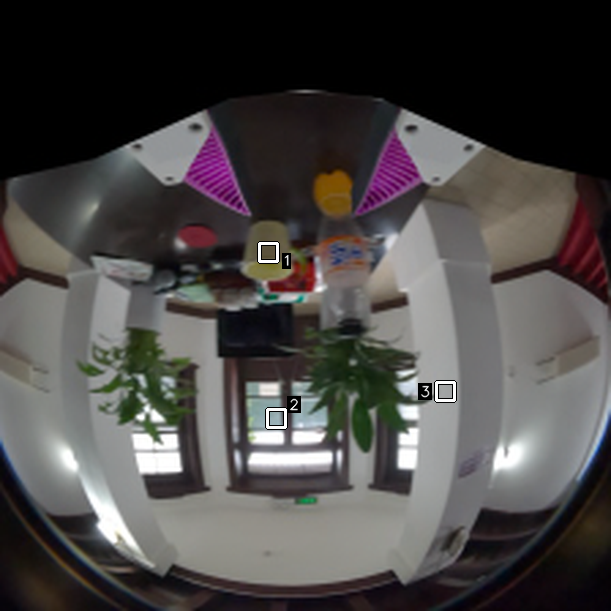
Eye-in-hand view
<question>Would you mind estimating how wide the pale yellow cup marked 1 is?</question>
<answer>About 81mm.</answer>
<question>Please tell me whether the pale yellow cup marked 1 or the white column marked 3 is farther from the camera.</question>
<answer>The white column.</answer>
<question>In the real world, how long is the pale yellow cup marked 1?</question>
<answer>About 114mm.</answer>
